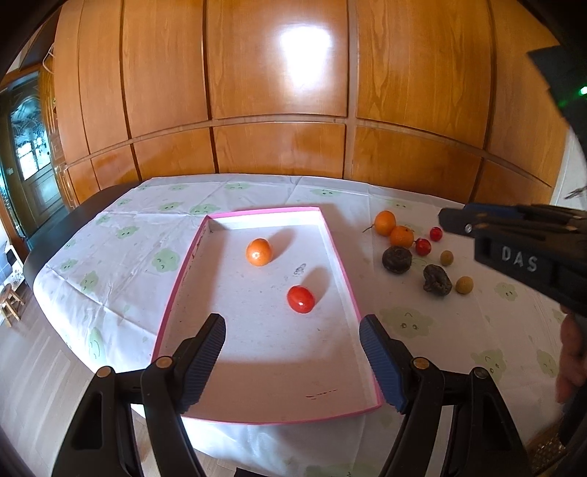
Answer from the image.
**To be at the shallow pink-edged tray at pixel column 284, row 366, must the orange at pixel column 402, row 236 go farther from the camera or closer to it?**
closer

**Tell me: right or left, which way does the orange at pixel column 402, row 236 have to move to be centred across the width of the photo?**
left

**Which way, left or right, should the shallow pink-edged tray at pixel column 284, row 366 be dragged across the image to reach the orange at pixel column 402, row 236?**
right

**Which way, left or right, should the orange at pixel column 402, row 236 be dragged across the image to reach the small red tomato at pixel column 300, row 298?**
left

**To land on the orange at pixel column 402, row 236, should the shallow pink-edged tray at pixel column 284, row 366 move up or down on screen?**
up

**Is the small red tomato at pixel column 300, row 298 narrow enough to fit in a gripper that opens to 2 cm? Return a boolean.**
false

